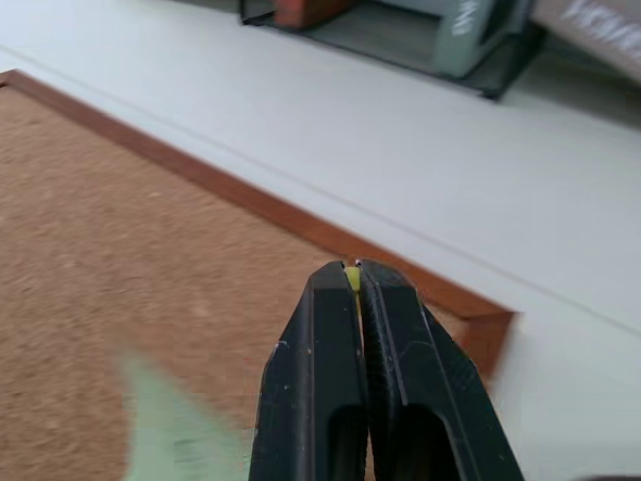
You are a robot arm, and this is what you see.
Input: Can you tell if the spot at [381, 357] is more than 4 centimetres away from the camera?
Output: yes
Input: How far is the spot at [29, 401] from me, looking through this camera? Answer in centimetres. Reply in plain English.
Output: Along the camera's viewing axis, the spot at [29, 401] is 14.3 centimetres out.
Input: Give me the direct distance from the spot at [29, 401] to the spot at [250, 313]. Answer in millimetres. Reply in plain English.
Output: Between the spot at [29, 401] and the spot at [250, 313], the distance is 83 millimetres.
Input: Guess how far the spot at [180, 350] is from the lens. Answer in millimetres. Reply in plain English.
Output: Along the camera's viewing axis, the spot at [180, 350] is 163 millimetres out.
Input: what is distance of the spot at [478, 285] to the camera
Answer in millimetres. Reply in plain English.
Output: The spot at [478, 285] lies at roughly 220 millimetres from the camera.
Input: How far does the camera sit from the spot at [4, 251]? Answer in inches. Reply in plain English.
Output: The spot at [4, 251] is at a depth of 7.5 inches.
